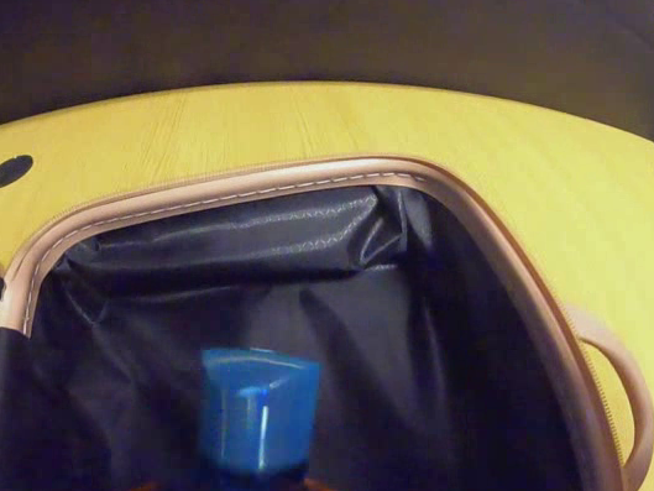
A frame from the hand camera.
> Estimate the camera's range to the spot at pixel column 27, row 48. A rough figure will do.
11 in
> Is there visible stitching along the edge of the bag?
Yes, there is.
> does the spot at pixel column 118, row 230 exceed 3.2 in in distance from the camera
yep
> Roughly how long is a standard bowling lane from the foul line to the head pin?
About 18 metres (60 feet).
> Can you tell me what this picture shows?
An open case with a dark, shiny lining and pinkish-beige trim sits on a yellow wooden surface, with a blue-topped object inside it.
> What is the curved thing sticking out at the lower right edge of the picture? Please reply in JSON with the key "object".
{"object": "bag handle"}
